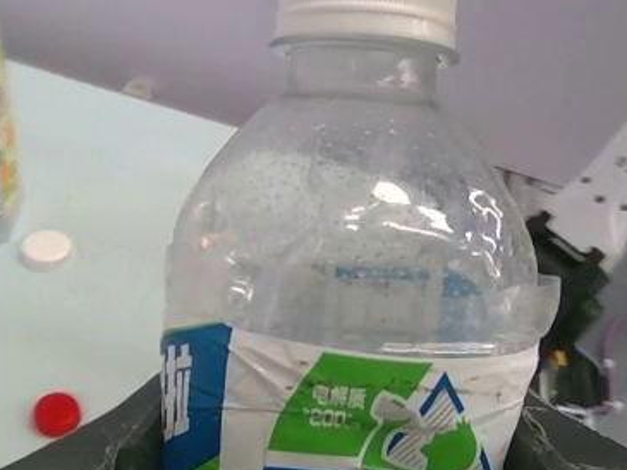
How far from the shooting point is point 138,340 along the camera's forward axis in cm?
53.6

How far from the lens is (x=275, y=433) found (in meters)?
0.094

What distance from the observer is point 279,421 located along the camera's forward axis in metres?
0.094

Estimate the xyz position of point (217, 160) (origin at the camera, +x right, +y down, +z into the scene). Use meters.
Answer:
(-0.016, -0.012, 0.115)

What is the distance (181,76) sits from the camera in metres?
0.850

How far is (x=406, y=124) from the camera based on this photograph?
10.8cm

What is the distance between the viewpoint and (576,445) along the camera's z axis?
0.091 meters

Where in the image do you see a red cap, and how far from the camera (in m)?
[55,414], 0.466 m

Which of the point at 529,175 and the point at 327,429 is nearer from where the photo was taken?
the point at 327,429

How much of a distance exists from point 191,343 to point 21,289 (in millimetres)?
504

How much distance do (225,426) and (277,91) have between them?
76.4 cm

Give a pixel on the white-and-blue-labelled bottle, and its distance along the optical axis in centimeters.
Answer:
(347, 441), 9.3 centimeters

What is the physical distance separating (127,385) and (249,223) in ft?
1.435

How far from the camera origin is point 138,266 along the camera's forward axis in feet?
1.954

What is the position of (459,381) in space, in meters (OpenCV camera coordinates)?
(0.021, 0.021, 0.095)

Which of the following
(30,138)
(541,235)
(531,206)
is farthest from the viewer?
(531,206)

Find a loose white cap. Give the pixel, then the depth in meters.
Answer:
(47, 247), 0.582 meters

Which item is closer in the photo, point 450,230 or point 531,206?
point 450,230

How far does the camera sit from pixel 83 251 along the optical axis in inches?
23.54
